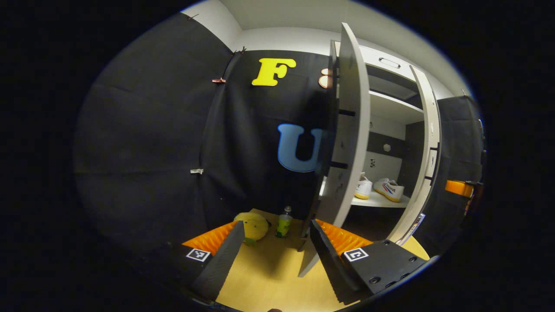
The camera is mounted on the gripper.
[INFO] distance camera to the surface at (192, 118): 719 mm
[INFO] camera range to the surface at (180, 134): 660 mm
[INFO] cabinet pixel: (390, 130)
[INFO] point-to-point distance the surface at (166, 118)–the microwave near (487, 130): no microwave visible
